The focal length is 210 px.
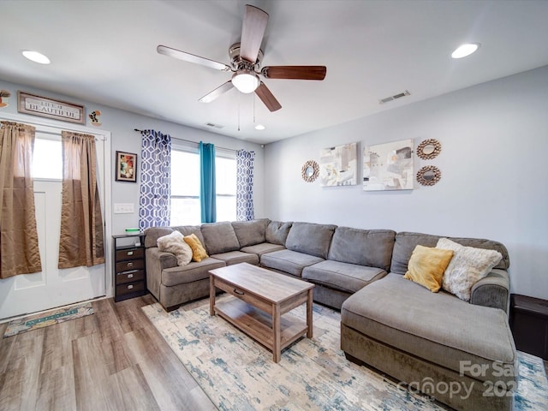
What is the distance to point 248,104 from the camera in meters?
2.85

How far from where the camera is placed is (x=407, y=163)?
2.87 meters

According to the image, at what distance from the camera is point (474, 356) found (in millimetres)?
1228

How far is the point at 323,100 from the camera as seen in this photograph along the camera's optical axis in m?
2.77

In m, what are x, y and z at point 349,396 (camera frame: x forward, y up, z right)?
(1.47, -1.31, 0.52)

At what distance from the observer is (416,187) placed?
111 inches

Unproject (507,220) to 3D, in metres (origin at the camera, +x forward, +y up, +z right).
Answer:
(2.25, -0.16, 2.46)

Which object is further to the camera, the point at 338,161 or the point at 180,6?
the point at 338,161

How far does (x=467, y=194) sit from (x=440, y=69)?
4.61ft

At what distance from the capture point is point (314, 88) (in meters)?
2.46

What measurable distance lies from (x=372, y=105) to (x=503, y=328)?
2.67 metres

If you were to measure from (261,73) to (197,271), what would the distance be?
237cm

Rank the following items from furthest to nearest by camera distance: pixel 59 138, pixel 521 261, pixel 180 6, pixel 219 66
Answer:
pixel 59 138 > pixel 521 261 > pixel 219 66 > pixel 180 6

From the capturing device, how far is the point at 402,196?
2.94m

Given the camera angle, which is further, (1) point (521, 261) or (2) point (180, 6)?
(1) point (521, 261)

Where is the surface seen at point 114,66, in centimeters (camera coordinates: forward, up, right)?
(208, 136, -156)

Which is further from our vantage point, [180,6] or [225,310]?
[225,310]

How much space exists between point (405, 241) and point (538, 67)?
2.10 metres

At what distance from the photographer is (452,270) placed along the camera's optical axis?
1.98 metres

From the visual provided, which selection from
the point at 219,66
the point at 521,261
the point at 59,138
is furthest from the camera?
the point at 59,138

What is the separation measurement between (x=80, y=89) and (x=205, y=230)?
2382mm

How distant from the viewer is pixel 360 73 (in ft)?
7.12

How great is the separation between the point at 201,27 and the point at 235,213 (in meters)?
3.30
